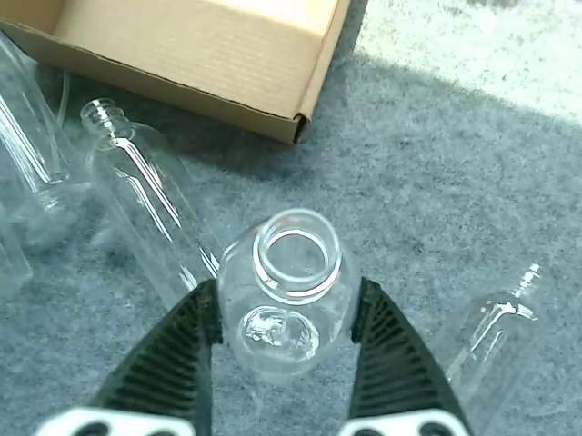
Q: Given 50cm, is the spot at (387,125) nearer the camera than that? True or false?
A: true
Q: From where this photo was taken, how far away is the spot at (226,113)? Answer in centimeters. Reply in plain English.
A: In this image, the depth of the spot at (226,113) is roughly 20.5cm.
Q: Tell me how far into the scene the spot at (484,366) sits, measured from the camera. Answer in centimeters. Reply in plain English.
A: From the viewpoint of this photo, the spot at (484,366) is 21.9cm away.
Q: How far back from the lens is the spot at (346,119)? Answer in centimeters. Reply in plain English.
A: The spot at (346,119) is at a depth of 23.1cm.
